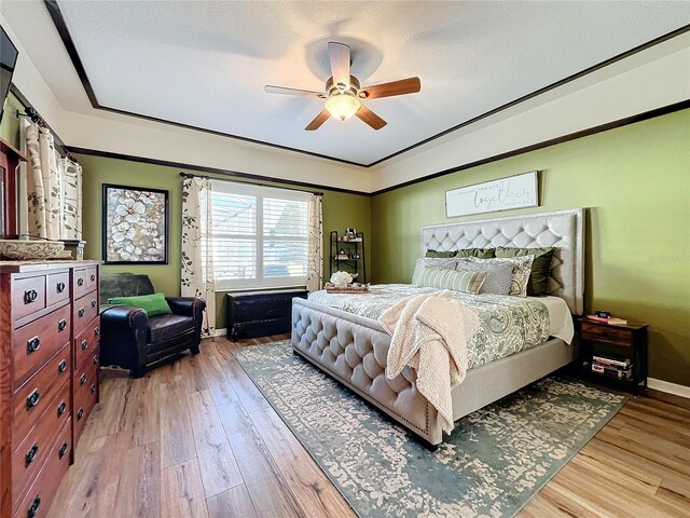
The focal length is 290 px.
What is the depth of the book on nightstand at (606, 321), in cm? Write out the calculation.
Opposite edges: (587, 318), (627, 323)
Physical size ≈ 36.8 cm
Apparent size = √((627 − 587)² + (323 − 318)²) = 40 px
Distance from the camera = focal length × physical size / apparent size = 290 × 36.8 / 40 = 266.8 cm
